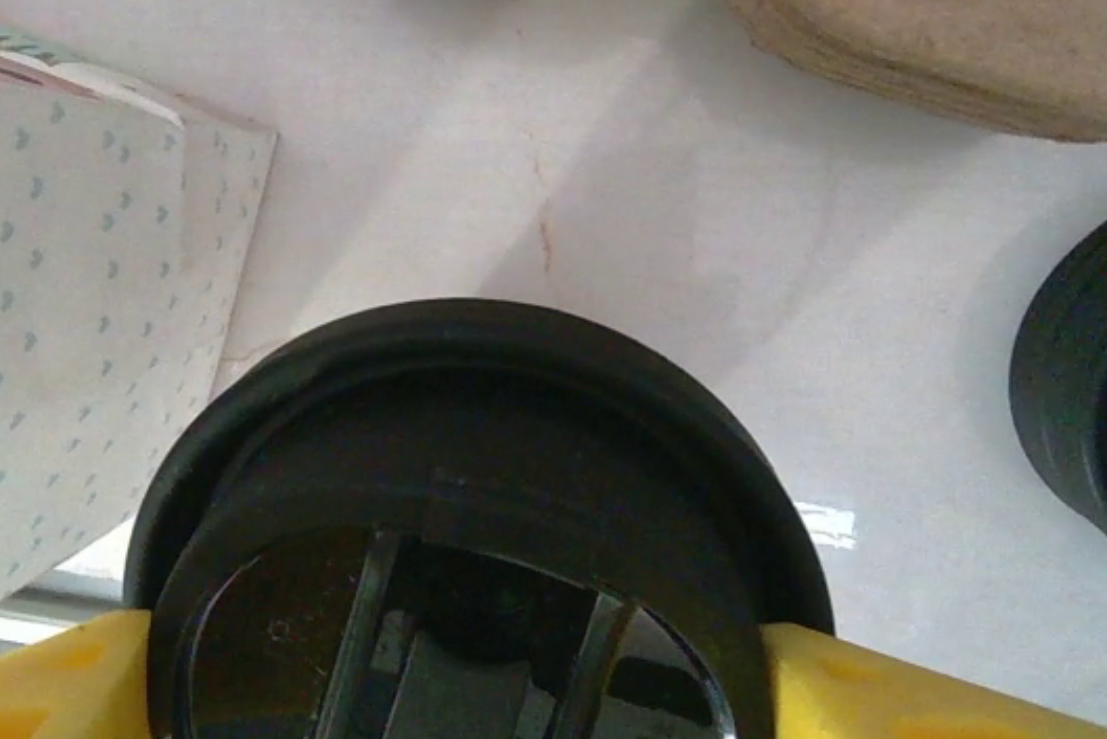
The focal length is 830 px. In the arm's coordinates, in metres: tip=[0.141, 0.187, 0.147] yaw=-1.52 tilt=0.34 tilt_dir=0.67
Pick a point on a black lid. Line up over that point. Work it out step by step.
Black lid: at (459, 562)
Spot straight below the gripper: (465, 666)
Offset right in the image ≈ 0.002 m
Offset up in the image ≈ 0.018 m
Image right, in the arm's axes = (cos(yaw), sin(yaw)) = (cos(-1.52), sin(-1.52)) = (0.051, -0.999)
Image up, in the arm's axes = (-sin(yaw), cos(yaw)) = (0.999, 0.051)
Move = offset right · image right + offset up · image up = 0.002 · (0.051, -0.999) + 0.018 · (0.999, 0.051) = (0.018, -0.001) m
New position = tip + move = (0.141, 0.187) + (0.018, -0.001) = (0.159, 0.186) m
Length of the move = √(0.018² + (-0.001)²) = 0.018 m
Lined up before the move (within 0.02 m)? 0.018 < 0.02, so yes
